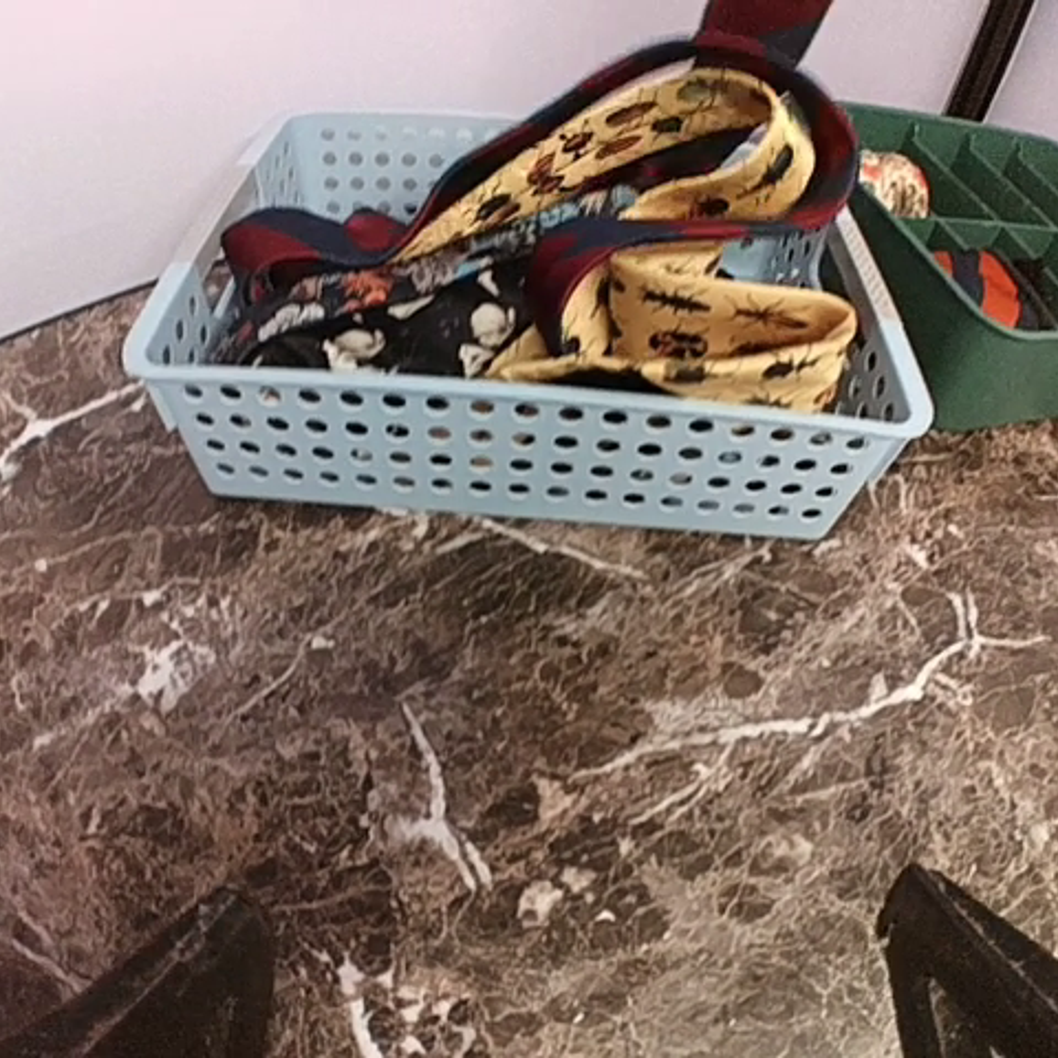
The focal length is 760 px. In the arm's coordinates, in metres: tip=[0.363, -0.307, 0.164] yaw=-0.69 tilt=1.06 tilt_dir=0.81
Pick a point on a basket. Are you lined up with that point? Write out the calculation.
Basket: at (413, 441)
Going straight down, the gripper lands at: (521, 981)
Error right in the image: about -0.045 m
Error up in the image: about 0.172 m
Image right, in the arm's axes = (cos(yaw), sin(yaw)) = (cos(-0.69), sin(-0.69)) = (0.771, -0.637)
Image up, in the arm's axes = (-sin(yaw), cos(yaw)) = (0.637, 0.771)
Move = error right * image right + error up * image up = -0.045 * (0.771, -0.637) + 0.172 * (0.637, 0.771) = (0.075, 0.161) m
Target = tip + move = (0.363, -0.307) + (0.075, 0.161) = (0.438, -0.146) m
Distance to move = sqrt(0.075^2 + 0.161^2) = 0.178 m
Lined up (within 0.02 m)? 0.178 >= 0.02, so no
